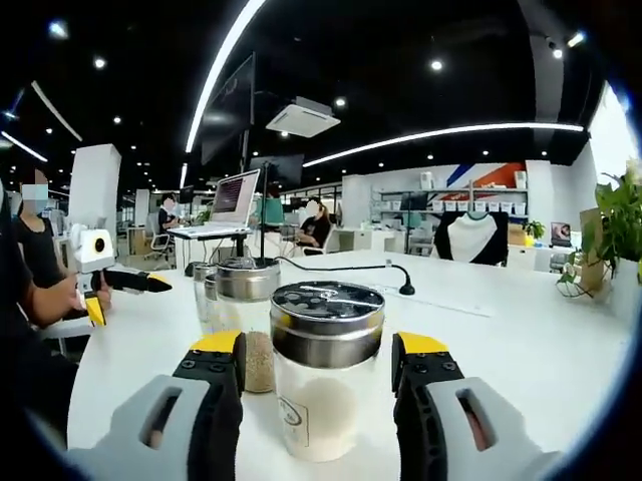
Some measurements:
Question: Estimate how far point 307,231 lies from the seasoning bottle @ 326,367 in the physical scene. Measure in metres. Round it.
Answer: 2.7m

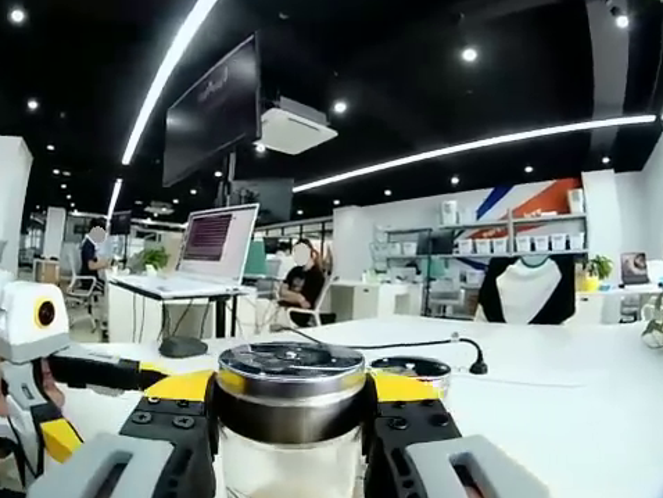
Question: Estimate how far the seasoning bottle @ 290,465 lies from point 149,70 in the physical scene. Measure in metres. Round it.
Answer: 3.5m

